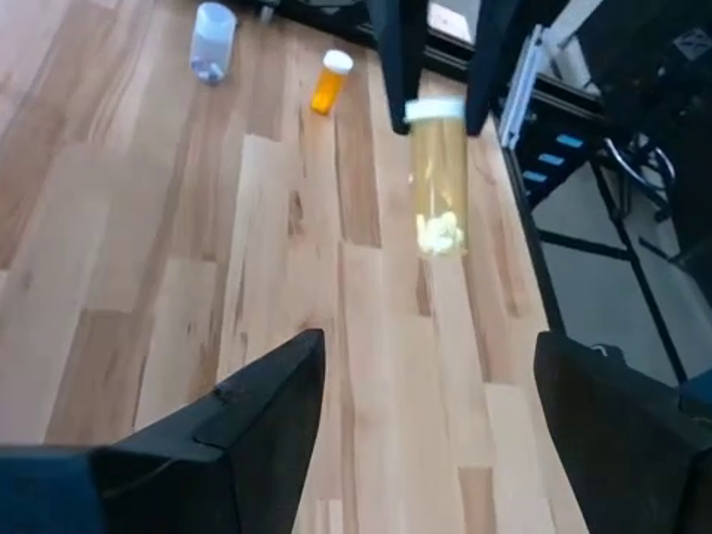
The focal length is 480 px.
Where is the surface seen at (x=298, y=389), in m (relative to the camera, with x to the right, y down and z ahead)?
(-0.010, 0.021, 0.084)

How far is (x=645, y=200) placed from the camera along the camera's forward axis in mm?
2544

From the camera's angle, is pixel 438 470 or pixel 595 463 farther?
pixel 438 470

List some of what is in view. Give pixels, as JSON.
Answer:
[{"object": "pale yellow medicine bottle", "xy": [435, 181]}]

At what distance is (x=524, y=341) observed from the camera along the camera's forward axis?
45.5 centimetres

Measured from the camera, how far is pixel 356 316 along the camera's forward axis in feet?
1.313

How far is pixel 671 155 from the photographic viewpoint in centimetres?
247.0

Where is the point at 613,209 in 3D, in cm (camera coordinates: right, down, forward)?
(131.0, -29.1, 233.9)

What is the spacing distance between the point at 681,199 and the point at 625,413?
2.898m

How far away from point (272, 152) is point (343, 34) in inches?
9.22

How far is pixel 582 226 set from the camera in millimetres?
2152

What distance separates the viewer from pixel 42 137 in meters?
0.379

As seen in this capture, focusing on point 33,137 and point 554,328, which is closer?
point 33,137

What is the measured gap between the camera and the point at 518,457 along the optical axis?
1.275 ft

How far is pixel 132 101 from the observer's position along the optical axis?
16.86 inches

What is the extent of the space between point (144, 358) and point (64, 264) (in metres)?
0.084

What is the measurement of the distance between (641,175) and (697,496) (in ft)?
9.226

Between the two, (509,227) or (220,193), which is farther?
(509,227)
